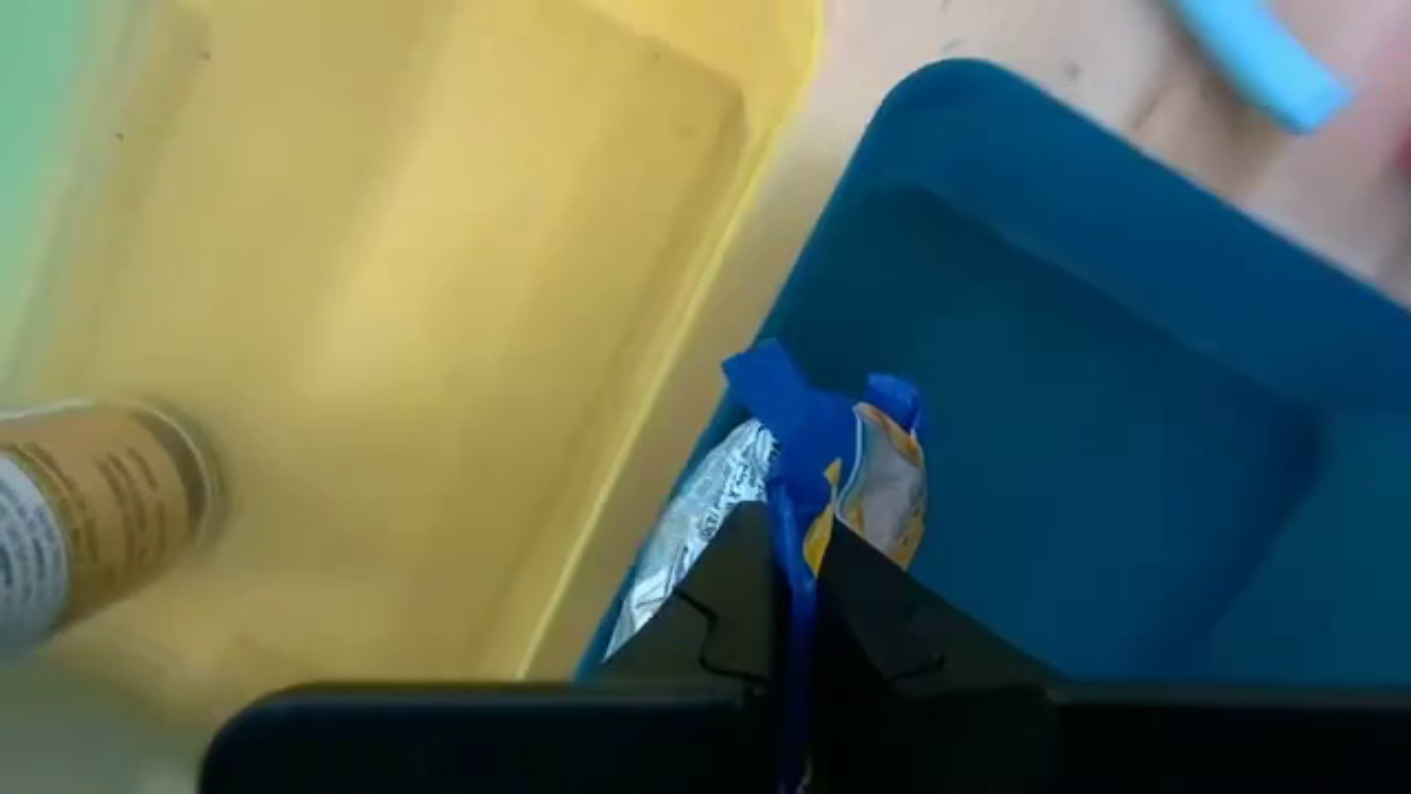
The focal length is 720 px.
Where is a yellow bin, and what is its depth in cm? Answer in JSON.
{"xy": [442, 287], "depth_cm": 20.8}
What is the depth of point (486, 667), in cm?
22.6
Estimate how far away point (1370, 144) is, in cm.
19.8
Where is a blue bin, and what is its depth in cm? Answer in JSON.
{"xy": [1103, 442], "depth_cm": 21.2}
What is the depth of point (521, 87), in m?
0.199
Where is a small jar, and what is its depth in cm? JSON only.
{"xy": [100, 497], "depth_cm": 17.5}
